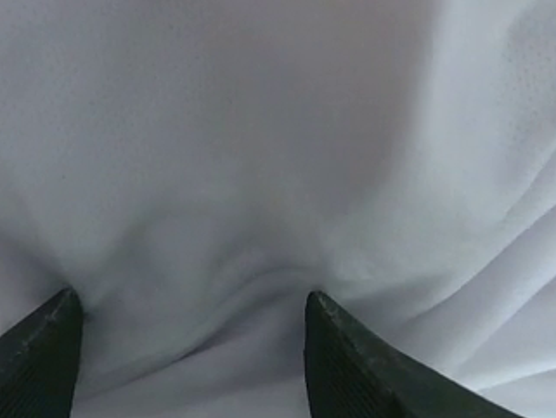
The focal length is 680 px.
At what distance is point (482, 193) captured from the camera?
0.145m

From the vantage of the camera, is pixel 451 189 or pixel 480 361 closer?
pixel 451 189

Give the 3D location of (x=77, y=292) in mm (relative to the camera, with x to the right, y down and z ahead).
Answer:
(-44, 18, 143)

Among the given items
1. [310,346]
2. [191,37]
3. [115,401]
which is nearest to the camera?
[191,37]

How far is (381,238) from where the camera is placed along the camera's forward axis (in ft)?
0.483

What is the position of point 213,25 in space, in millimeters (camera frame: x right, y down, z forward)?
(-11, -32, 119)

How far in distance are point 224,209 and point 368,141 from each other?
3.2cm

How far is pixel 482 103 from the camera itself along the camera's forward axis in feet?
0.446

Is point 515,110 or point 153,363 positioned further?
point 153,363

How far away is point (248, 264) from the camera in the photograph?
148 millimetres

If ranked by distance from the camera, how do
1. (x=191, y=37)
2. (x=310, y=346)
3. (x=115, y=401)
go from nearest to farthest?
(x=191, y=37) < (x=310, y=346) < (x=115, y=401)

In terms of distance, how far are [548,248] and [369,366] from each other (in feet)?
0.230

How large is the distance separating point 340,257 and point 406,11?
2.11 inches

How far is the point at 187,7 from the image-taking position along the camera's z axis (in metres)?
0.116

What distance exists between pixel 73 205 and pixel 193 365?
5.2 centimetres

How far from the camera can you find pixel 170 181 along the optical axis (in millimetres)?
133

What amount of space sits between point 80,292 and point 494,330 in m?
0.097

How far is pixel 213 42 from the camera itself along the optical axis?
0.120 metres

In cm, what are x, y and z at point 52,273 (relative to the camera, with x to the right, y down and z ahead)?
(-4.8, 1.4, 13.8)

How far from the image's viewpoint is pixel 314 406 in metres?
0.137

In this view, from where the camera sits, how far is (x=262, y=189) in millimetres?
138

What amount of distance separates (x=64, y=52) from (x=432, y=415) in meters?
0.083
